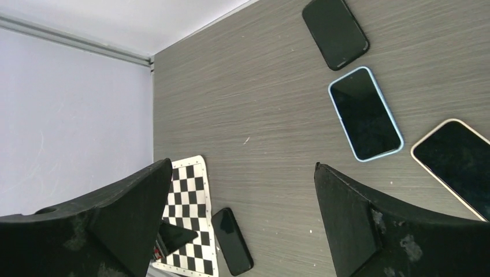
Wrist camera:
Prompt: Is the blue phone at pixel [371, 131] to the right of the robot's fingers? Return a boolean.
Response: true

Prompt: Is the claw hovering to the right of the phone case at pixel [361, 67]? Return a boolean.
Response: false

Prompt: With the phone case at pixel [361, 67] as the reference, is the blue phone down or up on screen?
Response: down

